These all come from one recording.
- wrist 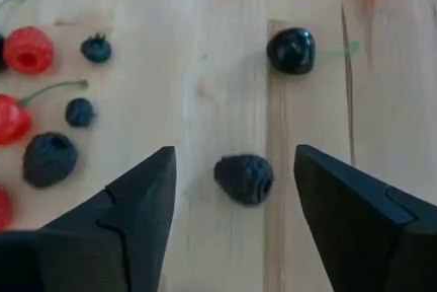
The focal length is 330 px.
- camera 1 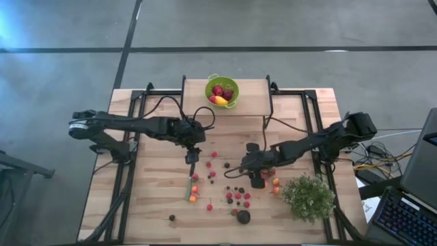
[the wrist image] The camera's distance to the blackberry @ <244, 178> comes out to 14.4 cm.
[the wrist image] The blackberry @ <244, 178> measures 2.6 cm across.
